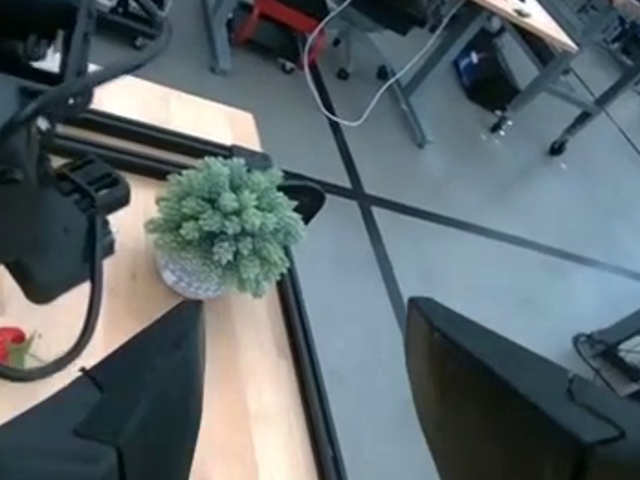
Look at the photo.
- Relative to the gripper, how far over to the left or right is the red fruit?
- It comes to 20.9cm left.
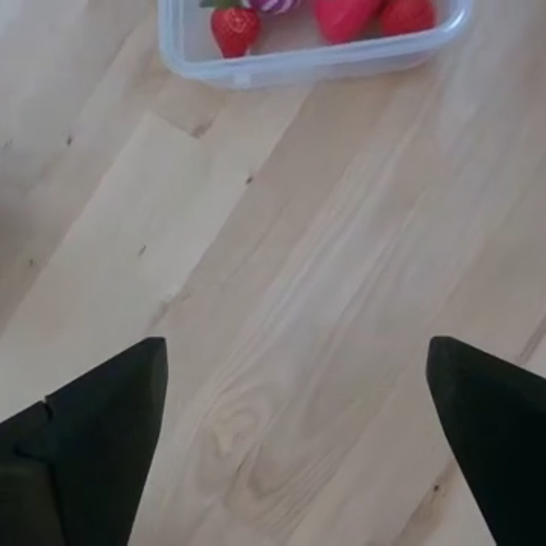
- Relative to the gripper, how far over to the left or right is the strawberry @ <335, 25>?
- It comes to 3.6cm right.
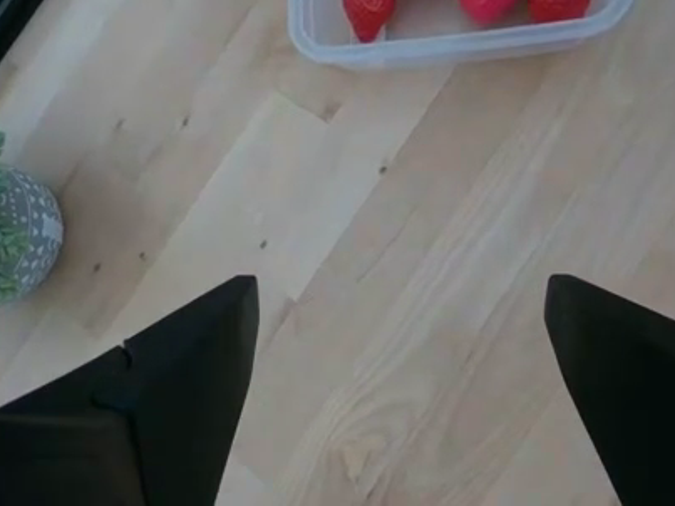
- Relative to the gripper, how far over to the left or right is the strawberry @ <370, 0>?
- It comes to 0.3cm left.
